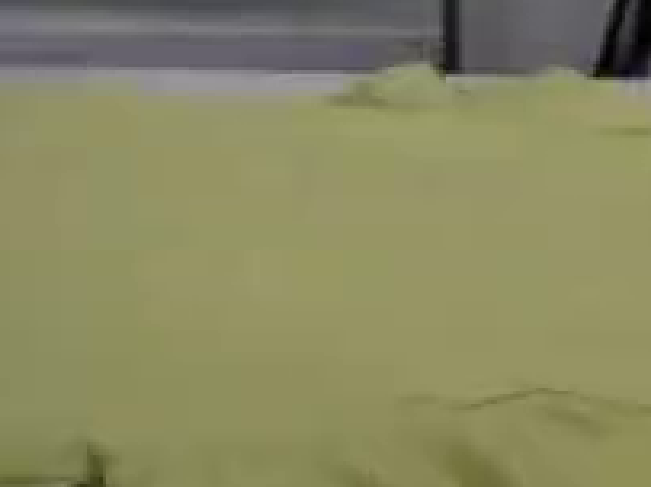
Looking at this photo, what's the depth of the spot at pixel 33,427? 31.1 cm.
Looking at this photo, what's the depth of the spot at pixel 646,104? 61.7 cm.
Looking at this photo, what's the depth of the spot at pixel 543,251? 41.8 cm.
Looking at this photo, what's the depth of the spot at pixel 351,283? 39.7 cm.
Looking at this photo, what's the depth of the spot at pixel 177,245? 44.4 cm.
